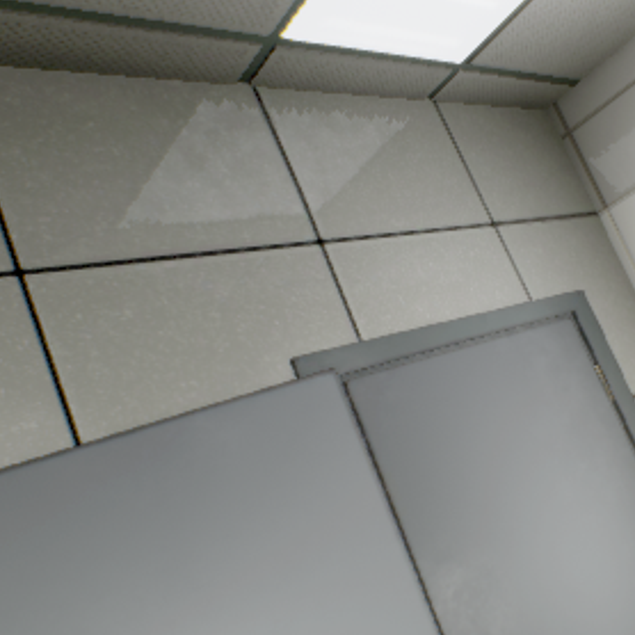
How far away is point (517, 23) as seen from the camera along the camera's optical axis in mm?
3053

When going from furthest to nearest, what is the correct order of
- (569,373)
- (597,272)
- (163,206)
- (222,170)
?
1. (597,272)
2. (569,373)
3. (222,170)
4. (163,206)

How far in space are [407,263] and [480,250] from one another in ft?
1.52

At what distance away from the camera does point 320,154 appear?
9.72 feet

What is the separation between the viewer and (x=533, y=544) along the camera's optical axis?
2.66 m

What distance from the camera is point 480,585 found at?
248cm

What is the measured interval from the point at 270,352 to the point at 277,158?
80cm

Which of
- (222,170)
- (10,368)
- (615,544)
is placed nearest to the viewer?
(10,368)

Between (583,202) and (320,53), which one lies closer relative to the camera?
(320,53)

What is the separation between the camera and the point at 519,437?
2.85 metres

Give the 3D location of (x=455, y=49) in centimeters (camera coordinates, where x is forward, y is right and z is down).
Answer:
(310, 62, -118)

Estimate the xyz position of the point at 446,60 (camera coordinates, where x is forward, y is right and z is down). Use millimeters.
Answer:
(3168, 589, -1148)

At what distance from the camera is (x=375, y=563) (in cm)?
199

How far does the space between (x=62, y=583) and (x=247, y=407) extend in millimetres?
566

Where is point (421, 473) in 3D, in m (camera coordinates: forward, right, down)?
(2.55, 0.38, 0.54)

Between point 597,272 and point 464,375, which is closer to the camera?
point 464,375

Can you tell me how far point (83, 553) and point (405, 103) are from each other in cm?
239

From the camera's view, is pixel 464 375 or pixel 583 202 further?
pixel 583 202

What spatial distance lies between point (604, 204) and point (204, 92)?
225cm

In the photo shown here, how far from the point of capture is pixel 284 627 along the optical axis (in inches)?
73.3

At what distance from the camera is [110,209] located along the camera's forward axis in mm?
2415

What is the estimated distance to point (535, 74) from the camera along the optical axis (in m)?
3.59

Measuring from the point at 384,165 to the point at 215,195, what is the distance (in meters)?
0.84
